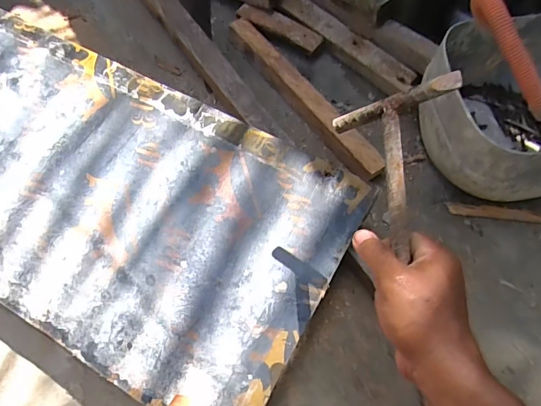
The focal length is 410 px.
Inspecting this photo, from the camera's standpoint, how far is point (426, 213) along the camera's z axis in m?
0.708

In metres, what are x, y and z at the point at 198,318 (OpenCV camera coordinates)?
(-0.092, 0.148, 0.518)

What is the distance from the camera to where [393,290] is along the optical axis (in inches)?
11.51

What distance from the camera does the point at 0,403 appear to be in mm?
586

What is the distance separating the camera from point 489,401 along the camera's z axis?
0.259 meters

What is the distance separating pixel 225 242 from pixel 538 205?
55.9 cm

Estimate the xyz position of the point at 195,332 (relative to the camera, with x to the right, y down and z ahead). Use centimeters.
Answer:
(-9.4, 16.3, 51.2)

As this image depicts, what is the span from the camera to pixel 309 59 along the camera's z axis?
2.805 ft

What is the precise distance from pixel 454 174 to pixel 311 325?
339mm

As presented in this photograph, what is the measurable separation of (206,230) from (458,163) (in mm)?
406

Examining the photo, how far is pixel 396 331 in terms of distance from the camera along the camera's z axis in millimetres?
288

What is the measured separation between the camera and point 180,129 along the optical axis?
64.1cm

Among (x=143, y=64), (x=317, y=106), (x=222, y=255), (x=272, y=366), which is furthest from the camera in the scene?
(x=143, y=64)

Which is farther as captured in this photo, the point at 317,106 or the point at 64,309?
the point at 317,106

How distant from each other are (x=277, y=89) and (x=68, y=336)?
1.811 feet

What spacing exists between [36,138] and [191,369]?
0.438 m

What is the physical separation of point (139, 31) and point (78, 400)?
0.716m

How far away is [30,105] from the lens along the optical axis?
2.217 feet

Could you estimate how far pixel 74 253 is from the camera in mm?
568

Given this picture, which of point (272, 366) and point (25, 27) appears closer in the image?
point (272, 366)

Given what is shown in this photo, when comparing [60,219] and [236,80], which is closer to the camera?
[60,219]

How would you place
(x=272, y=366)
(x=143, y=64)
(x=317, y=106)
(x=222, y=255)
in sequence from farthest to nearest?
1. (x=143, y=64)
2. (x=317, y=106)
3. (x=222, y=255)
4. (x=272, y=366)

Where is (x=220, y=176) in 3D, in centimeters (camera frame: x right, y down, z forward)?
(-7.5, -3.9, 60.5)
